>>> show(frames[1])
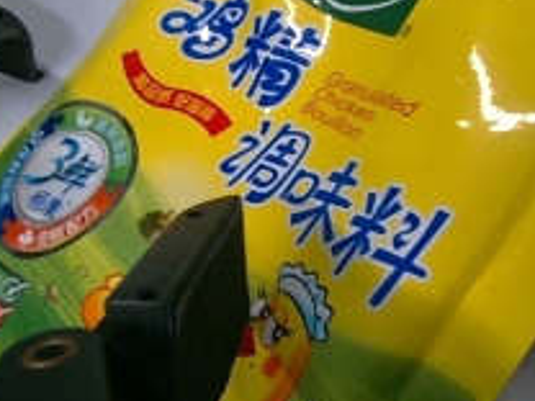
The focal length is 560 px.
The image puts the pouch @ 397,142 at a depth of 10.8cm.
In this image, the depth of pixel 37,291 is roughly 13.6cm.
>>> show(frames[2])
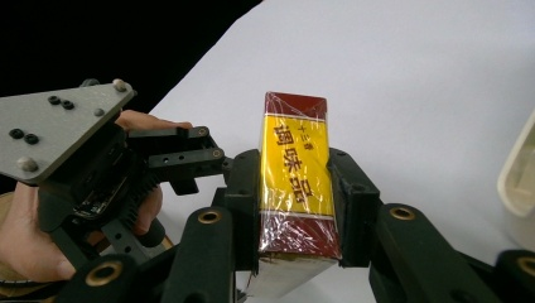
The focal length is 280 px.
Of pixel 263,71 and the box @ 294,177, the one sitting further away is pixel 263,71.
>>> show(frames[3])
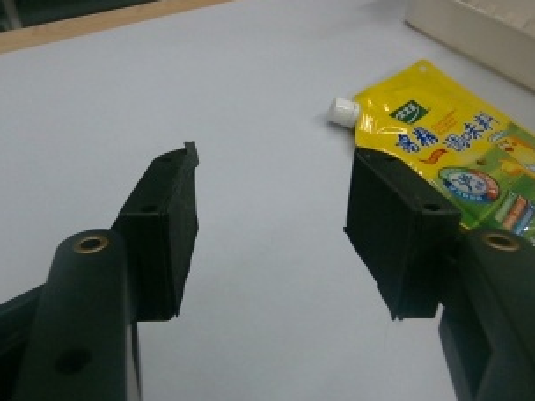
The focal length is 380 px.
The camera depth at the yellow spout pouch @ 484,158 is 30.4cm.
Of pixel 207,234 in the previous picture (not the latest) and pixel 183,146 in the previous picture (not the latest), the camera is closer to pixel 207,234 in the previous picture (not the latest).
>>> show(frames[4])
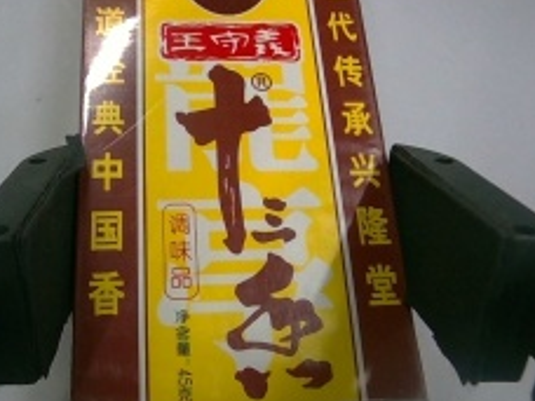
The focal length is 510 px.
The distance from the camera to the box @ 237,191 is 8.6cm.
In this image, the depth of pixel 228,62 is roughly 9.5cm.
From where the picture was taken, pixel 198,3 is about 9.8cm away.
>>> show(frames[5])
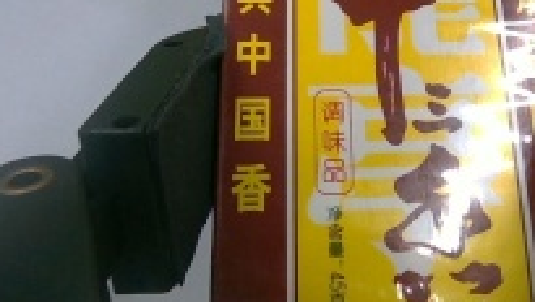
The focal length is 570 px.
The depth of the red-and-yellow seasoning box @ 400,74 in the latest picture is 8.5cm.
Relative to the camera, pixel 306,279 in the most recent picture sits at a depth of 7.8cm.
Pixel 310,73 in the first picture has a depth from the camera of 12.9cm.
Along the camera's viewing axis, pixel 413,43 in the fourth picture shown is 15.6cm out.
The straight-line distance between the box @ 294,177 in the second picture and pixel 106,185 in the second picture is 12.3cm.
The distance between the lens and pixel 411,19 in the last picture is 8.7cm.
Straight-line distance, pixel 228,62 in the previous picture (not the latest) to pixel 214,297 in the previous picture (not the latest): 4.3cm.
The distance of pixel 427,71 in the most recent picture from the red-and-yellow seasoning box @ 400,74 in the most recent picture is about 0.4cm.
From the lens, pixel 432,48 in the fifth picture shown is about 8.5cm away.
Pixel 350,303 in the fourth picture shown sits 8.4cm from the camera.
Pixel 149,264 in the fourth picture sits 7.9cm from the camera.
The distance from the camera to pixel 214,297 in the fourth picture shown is 8.0cm.
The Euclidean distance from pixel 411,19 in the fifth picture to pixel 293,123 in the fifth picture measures 2.5cm.
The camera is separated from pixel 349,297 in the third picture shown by 22.3cm.
